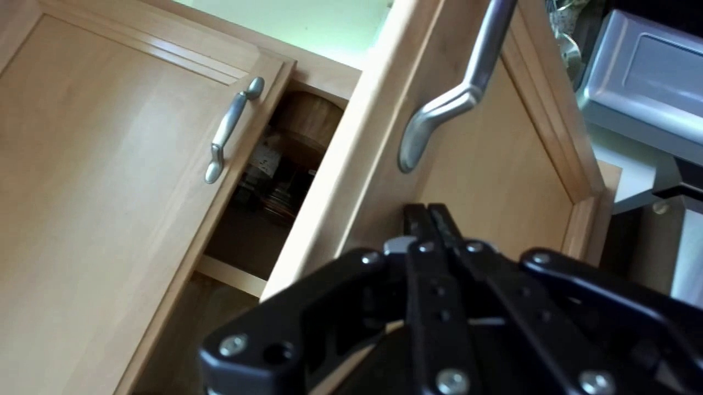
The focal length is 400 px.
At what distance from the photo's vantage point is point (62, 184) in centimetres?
42.1

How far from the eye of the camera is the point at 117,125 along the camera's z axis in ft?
1.439

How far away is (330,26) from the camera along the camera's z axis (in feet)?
2.802

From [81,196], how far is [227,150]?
15.9 centimetres

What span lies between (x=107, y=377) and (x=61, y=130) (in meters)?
0.262

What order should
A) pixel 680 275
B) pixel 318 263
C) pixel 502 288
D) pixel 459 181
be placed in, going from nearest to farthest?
pixel 502 288 < pixel 318 263 < pixel 459 181 < pixel 680 275

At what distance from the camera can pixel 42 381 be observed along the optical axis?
1.241 ft

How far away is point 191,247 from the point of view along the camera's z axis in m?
0.400

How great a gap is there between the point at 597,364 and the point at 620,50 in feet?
2.562

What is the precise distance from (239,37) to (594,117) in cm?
60.5

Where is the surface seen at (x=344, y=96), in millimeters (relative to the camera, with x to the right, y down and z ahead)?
(-12, -118, 467)

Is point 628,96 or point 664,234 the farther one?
point 628,96

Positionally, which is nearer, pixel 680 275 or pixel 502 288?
pixel 502 288

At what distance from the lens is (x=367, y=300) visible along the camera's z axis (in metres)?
0.121

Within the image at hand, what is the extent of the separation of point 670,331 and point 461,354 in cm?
5.6

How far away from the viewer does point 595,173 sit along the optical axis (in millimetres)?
391

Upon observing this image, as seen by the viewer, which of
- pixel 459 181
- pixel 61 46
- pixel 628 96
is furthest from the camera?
pixel 628 96

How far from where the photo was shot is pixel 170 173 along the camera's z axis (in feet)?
1.393

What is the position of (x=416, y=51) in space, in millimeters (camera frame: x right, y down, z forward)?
(26, -61, 166)

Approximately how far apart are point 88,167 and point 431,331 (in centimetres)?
45.8

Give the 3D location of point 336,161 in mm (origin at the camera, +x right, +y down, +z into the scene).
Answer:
(-6, -14, 150)

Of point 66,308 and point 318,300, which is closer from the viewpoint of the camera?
point 318,300

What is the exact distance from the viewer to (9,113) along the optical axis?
0.434 m
